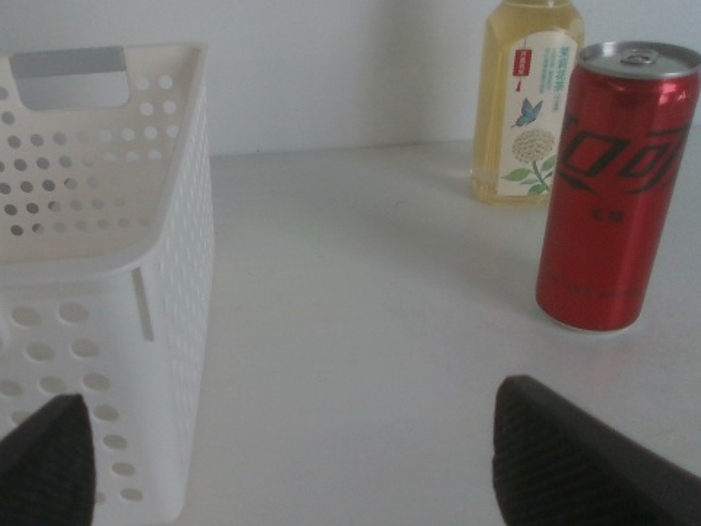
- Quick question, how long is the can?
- close to 149 millimeters
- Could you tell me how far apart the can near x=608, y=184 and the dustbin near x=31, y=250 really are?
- I get 375 millimeters.
